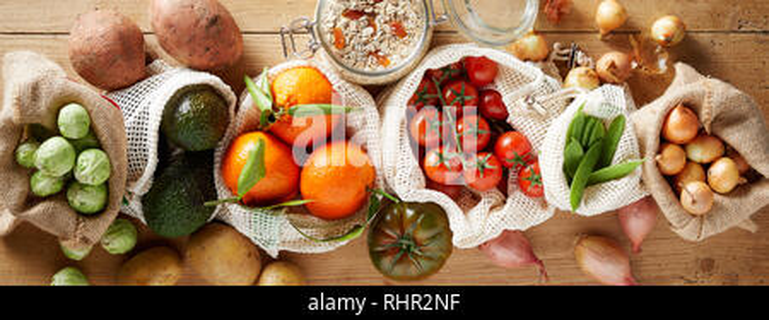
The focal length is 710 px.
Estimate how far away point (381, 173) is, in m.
0.712
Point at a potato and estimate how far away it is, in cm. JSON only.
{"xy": [108, 50], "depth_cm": 64.9}
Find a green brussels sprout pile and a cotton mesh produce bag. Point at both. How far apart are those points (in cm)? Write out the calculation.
Green brussels sprout pile: at (69, 163), depth ≈ 60.6 cm
Cotton mesh produce bag: at (522, 118), depth ≈ 71.1 cm
Offset in the image plane ≈ 40.9 cm
Depth offset = 71.1 - 60.6 = 10.5 cm
Straight-line distance = sqrt(offset in the image plane^2 + depth offset^2) = sqrt(40.9^2 + 10.5^2) = 42.2 cm
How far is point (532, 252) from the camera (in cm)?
75.9
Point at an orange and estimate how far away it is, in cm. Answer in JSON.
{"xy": [337, 180], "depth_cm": 66.2}
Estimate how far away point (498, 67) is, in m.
0.720
